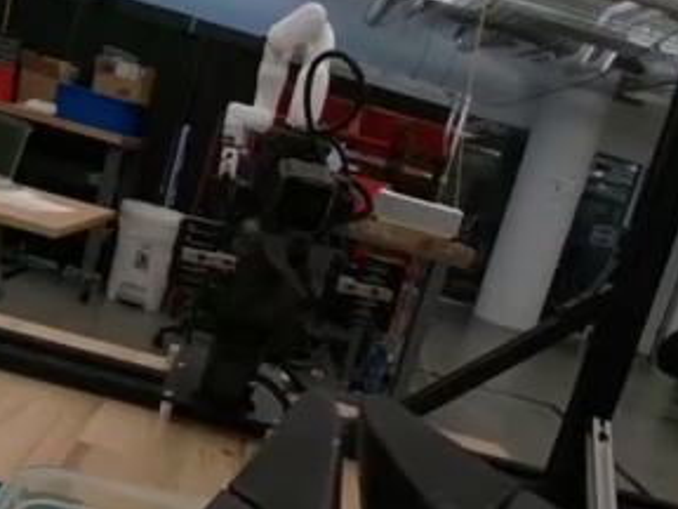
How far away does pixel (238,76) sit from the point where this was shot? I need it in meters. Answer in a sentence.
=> The camera sees pixel (238,76) at a depth of 4.59 m.
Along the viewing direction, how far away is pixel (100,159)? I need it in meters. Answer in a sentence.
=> The camera depth at pixel (100,159) is 4.08 m.
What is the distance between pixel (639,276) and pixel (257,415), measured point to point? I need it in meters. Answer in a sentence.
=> The vector from pixel (639,276) to pixel (257,415) has a length of 0.40 m.
